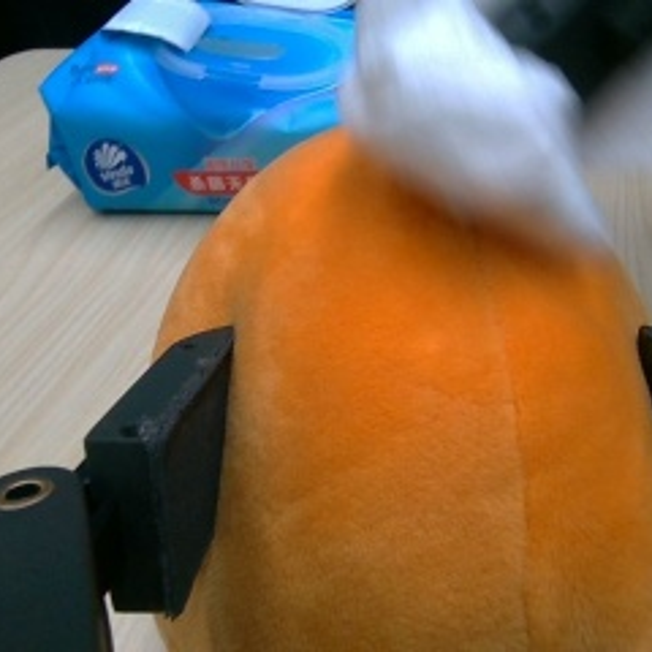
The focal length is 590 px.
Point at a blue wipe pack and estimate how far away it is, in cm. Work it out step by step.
Position in the image: (175, 120)
Edges: (196, 42), (196, 210)
Size in pixels = 210 − 42 = 168 px
Actual size ≈ 8.2 cm
Distance from the camera = focal length × actual size ÷ size in pixels = 590 × 8.2 ÷ 168 = 28.8 cm
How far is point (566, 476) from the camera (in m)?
0.069
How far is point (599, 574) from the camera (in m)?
0.065
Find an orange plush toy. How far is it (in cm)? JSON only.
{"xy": [452, 509], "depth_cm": 6.6}
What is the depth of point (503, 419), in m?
0.070
